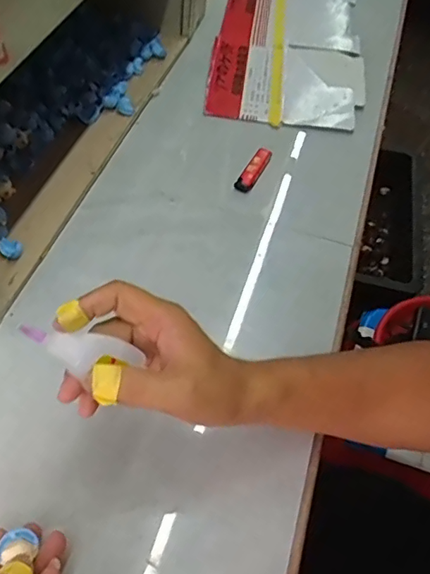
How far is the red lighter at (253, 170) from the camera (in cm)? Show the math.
Endpoints: (267, 148), (239, 191)
True size ≈ 6.4 cm
Size in pixels = √((267 − 239)² + (191 − 148)²) = 51 px
Focal length ≈ 530 px
Distance from the camera = focal length × true size ÷ size in pixels = 530 × 6.4 ÷ 51 = 66.5 cm
